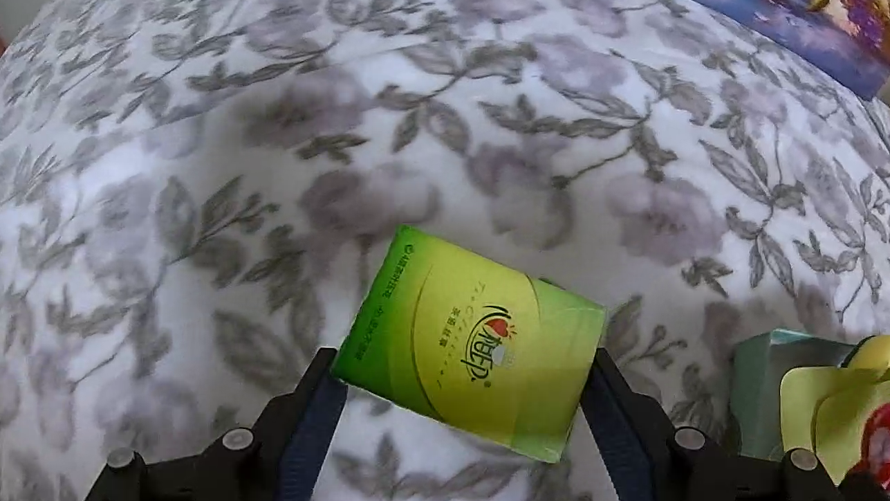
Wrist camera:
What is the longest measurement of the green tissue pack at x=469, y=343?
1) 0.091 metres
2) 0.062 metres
2
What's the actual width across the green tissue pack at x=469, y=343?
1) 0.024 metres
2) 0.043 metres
2
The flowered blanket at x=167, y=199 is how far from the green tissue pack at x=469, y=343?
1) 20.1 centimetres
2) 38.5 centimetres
1
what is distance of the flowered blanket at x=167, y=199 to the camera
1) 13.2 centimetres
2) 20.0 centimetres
2
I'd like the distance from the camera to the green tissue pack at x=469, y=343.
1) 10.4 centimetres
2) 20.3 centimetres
1
